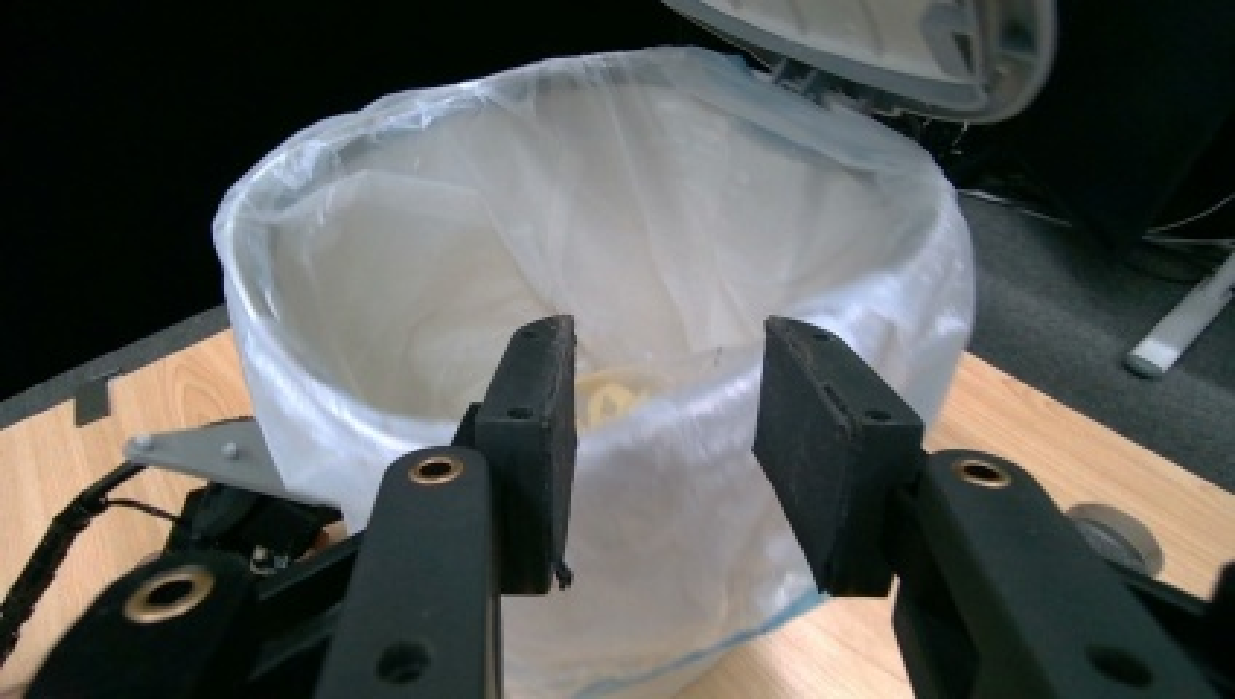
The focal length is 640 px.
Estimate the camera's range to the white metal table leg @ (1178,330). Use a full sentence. The white metal table leg @ (1178,330) has a depth from the camera of 1307 mm.
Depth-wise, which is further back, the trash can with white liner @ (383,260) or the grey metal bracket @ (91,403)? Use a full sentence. Of the trash can with white liner @ (383,260) and the grey metal bracket @ (91,403), the camera is farther from the grey metal bracket.
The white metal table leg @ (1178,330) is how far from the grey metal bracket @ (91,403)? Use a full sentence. Going straight from the grey metal bracket @ (91,403) to the white metal table leg @ (1178,330) covers 1773 mm.
